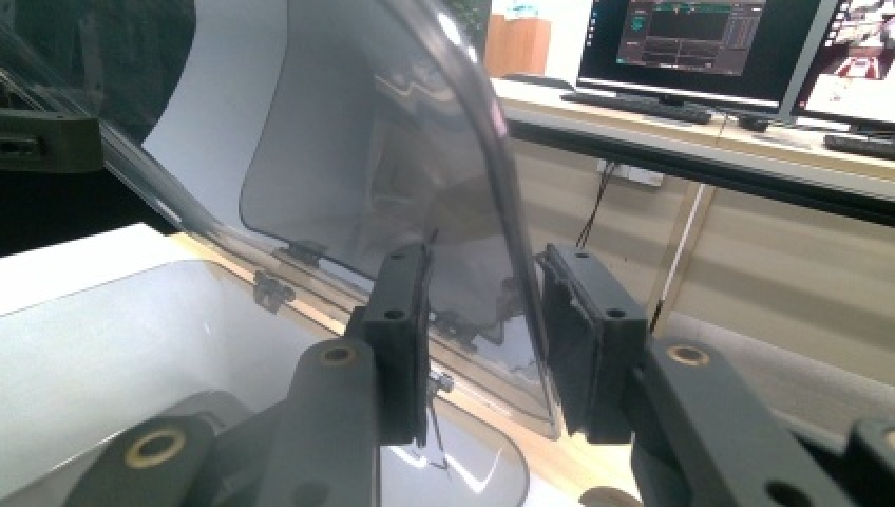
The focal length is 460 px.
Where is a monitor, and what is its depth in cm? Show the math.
Pixel: (703, 51)
Endpoints: (587, 31), (799, 57)
Span in pixels = sqrt((799 - 587)**2 + (57 - 31)**2) = 214 px
Physical span ~ 59.2 cm
Distance = focal length * physical span / span in pixels = 460 * 59.2 / 214 = 127.3 cm
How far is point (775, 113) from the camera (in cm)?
127.9
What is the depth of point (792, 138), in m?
1.15
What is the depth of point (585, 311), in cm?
7.7
